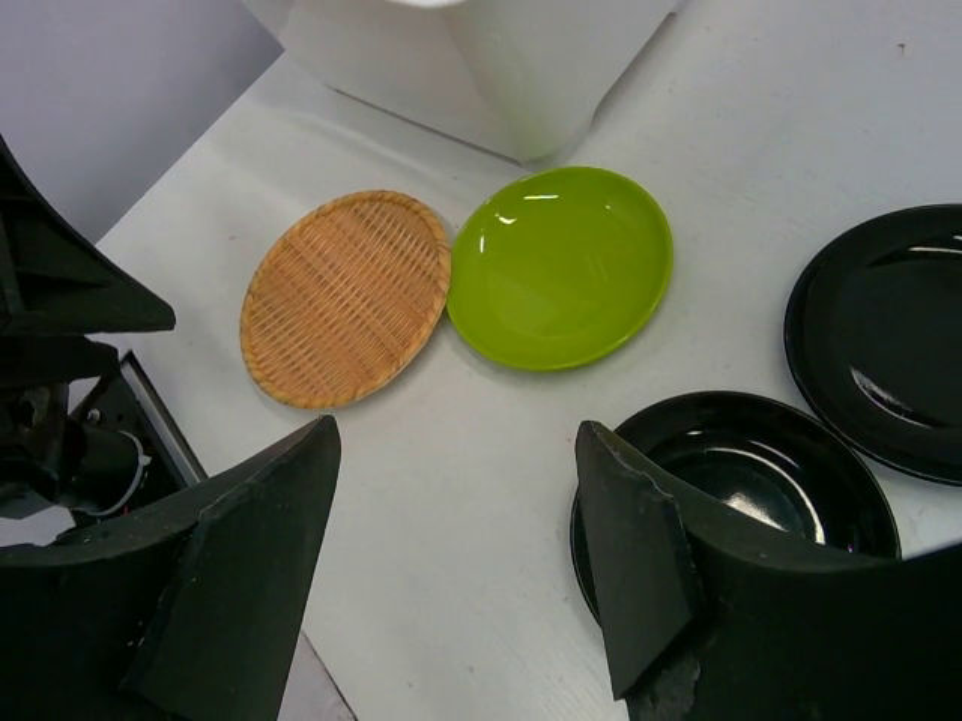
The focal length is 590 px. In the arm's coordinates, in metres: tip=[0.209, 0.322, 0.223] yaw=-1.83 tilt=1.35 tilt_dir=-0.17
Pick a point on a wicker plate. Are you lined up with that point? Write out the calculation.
Wicker plate: at (346, 292)
Spot straight below the gripper: (602, 552)
Offset right in the picture: about -0.175 m
Offset up in the picture: about 0.196 m
Picture right, in the arm's axes = (cos(yaw), sin(yaw)) = (cos(-1.83), sin(-1.83)) = (-0.256, -0.967)
Picture up, in the arm's axes = (-sin(yaw), cos(yaw)) = (0.967, -0.256)
Move = offset right * picture right + offset up * picture up = -0.175 * (-0.256, -0.967) + 0.196 * (0.967, -0.256) = (0.234, 0.119) m
Goal = tip + move = (0.209, 0.322) + (0.234, 0.119) = (0.443, 0.441) m
Length of the move = sqrt(0.234^2 + 0.119^2) = 0.263 m
Lined up (within 0.02 m)? 0.263 >= 0.02, so no
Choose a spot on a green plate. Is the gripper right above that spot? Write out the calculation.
Green plate: at (559, 268)
Spot straight below the gripper: (602, 552)
Offset right in the picture: about -0.012 m
Offset up in the picture: about 0.181 m
Picture right, in the arm's axes = (cos(yaw), sin(yaw)) = (cos(-1.83), sin(-1.83)) = (-0.256, -0.967)
Picture up, in the arm's axes = (-sin(yaw), cos(yaw)) = (0.967, -0.256)
Move = offset right * picture right + offset up * picture up = -0.012 * (-0.256, -0.967) + 0.181 * (0.967, -0.256) = (0.178, -0.035) m
Goal = tip + move = (0.209, 0.322) + (0.178, -0.035) = (0.387, 0.287) m
Length of the move = sqrt(0.178^2 + (-0.035)^2) = 0.181 m
Lined up (within 0.02 m)? 0.181 >= 0.02, so no
